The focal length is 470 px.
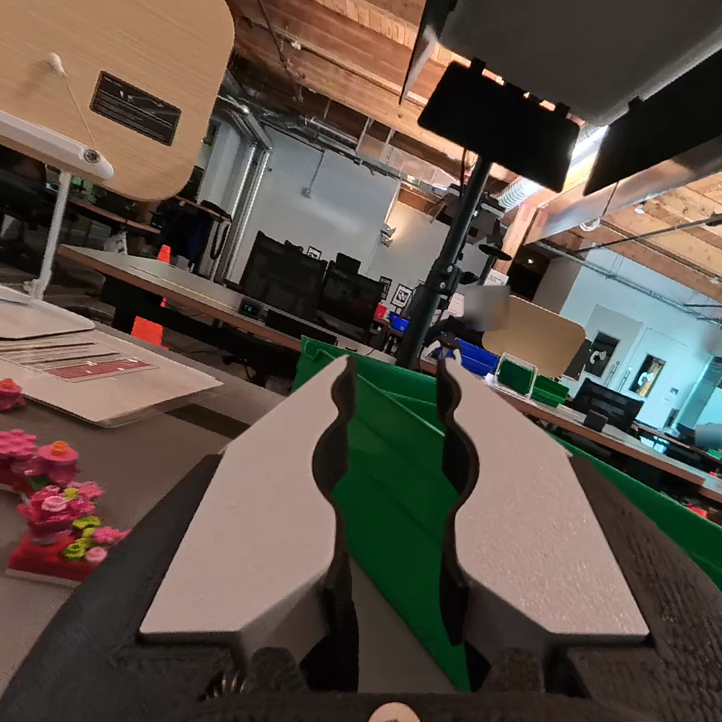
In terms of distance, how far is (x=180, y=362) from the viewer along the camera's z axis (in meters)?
0.56

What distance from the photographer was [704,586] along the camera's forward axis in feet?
0.20

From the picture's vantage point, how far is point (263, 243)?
9.265 feet

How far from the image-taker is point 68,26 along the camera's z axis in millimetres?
480

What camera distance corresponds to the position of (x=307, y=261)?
2.92m

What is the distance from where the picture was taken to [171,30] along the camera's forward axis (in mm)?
512

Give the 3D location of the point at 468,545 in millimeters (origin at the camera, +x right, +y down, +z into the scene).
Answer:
(18, 30, 72)

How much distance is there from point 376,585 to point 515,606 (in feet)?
0.74

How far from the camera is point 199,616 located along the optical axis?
0.07 m

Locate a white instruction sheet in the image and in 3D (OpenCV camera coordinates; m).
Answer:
(65, 358), at (-0.249, 0.003, 0.431)

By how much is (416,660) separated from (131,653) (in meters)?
0.20

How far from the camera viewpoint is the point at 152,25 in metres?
0.51

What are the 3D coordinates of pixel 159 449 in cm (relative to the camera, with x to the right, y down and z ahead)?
(-13.7, 6.4, 33.6)

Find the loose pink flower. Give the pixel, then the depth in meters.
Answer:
[1,392], 0.308 meters
